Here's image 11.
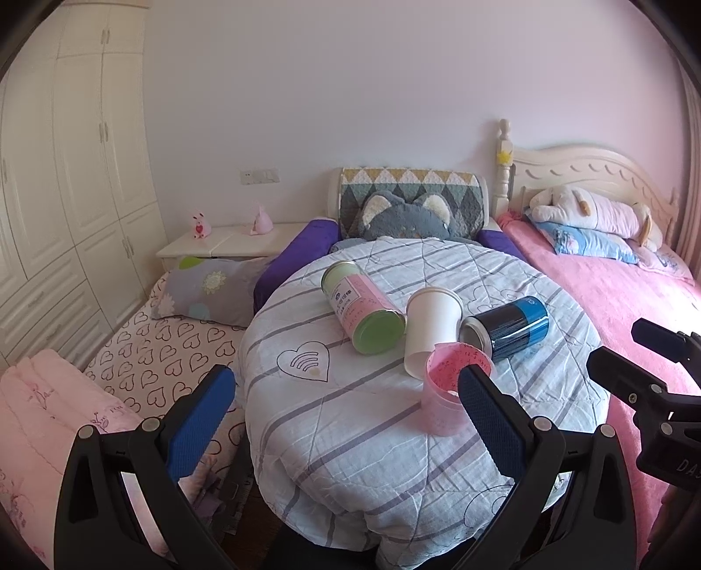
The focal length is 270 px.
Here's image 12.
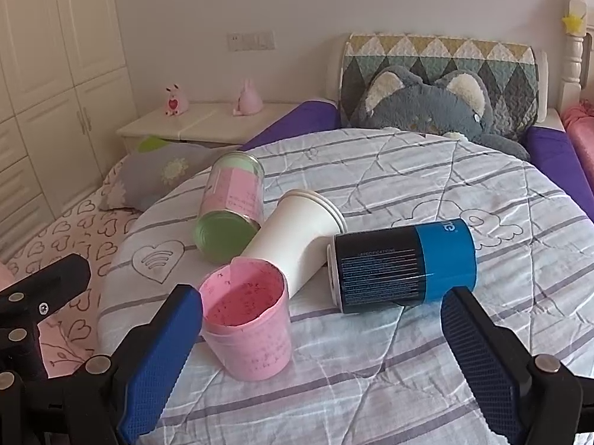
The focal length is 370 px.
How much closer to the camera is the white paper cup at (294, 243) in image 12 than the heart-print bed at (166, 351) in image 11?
62.8 cm

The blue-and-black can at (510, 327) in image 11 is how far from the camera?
26.0 cm

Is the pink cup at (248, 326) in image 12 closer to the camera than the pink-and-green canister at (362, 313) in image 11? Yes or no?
yes

